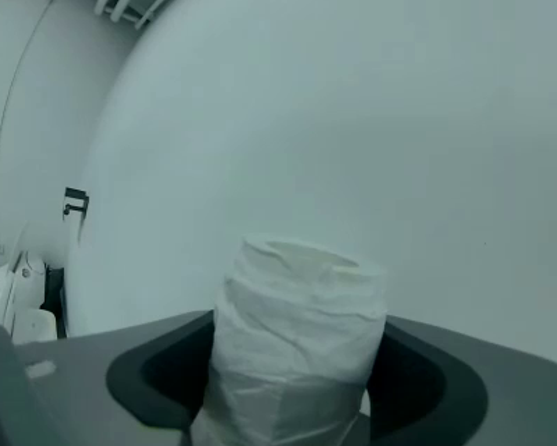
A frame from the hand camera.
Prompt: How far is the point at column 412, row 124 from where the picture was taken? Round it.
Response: About 0.11 meters.

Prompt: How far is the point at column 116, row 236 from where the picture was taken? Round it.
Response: About 0.40 meters.

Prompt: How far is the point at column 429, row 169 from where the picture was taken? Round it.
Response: About 0.11 meters.

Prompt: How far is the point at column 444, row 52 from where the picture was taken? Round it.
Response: About 0.10 meters.

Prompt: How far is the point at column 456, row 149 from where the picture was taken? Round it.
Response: About 0.10 meters.

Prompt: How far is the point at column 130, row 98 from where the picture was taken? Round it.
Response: About 0.63 meters.

